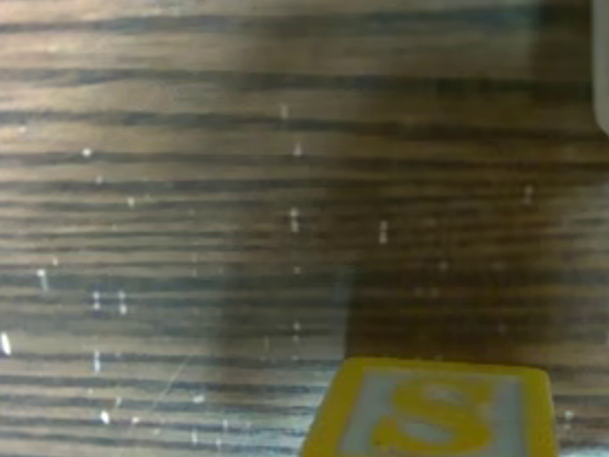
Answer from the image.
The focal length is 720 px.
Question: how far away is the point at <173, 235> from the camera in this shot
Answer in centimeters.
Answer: 10.9 cm

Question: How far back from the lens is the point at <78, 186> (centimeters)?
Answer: 11.0 cm

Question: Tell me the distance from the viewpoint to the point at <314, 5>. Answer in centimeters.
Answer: 9.5 cm

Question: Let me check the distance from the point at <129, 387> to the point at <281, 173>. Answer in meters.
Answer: 0.044 m

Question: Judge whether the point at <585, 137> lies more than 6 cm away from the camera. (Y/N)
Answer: Y

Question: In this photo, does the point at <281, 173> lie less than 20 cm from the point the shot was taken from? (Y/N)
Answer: Y

